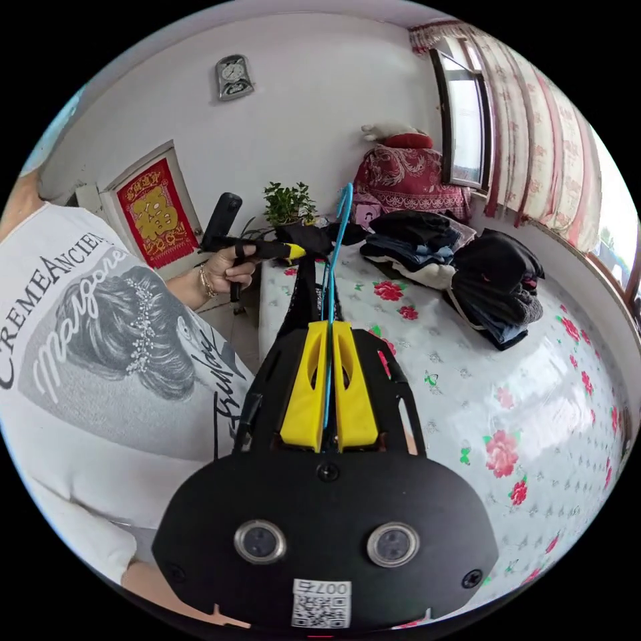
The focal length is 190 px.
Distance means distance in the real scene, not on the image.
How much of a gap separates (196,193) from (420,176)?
6.772ft

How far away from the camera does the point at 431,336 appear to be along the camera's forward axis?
0.657 m

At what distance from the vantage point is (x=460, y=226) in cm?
86.2

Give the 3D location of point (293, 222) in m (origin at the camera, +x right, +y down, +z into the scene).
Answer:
(-0.198, -0.764, 1.246)

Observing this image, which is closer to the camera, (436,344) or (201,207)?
(436,344)

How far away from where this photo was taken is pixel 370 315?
0.774m

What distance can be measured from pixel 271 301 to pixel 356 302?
419mm

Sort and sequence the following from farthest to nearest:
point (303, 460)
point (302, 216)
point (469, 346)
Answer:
point (302, 216) → point (469, 346) → point (303, 460)

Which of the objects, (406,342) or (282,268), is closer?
(406,342)

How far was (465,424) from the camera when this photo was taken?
16.42 inches

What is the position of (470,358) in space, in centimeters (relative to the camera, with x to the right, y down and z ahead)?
(56.5, 12.2, 55.9)

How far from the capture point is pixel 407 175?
1.153m

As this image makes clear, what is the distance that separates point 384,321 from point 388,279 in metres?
0.322

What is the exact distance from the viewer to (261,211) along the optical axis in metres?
1.595

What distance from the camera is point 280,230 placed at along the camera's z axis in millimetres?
1084

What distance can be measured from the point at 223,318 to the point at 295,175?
1796 millimetres

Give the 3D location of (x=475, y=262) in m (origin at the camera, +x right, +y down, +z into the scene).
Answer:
(0.607, -0.248, 0.550)

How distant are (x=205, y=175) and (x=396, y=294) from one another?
6.382 ft

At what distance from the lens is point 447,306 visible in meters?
0.759

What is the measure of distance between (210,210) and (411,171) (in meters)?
1.876

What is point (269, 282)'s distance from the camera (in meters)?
1.032

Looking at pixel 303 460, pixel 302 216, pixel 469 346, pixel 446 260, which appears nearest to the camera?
pixel 303 460

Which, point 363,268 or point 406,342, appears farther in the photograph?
point 363,268
